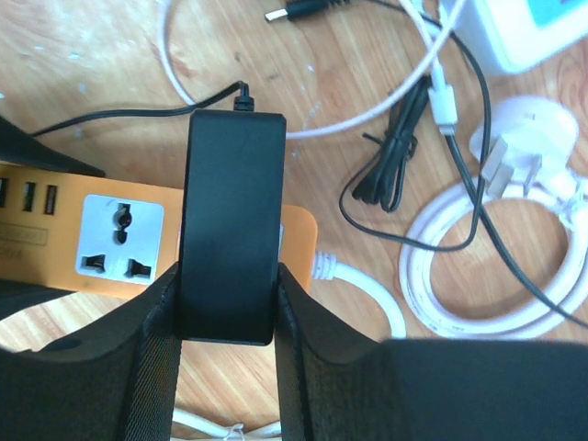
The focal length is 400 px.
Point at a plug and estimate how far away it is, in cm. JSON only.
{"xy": [534, 124], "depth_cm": 15.2}
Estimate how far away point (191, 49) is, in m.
0.18
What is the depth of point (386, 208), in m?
0.18
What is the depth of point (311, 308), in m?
0.10
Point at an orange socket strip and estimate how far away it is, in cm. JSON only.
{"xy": [50, 229], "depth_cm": 16.2}
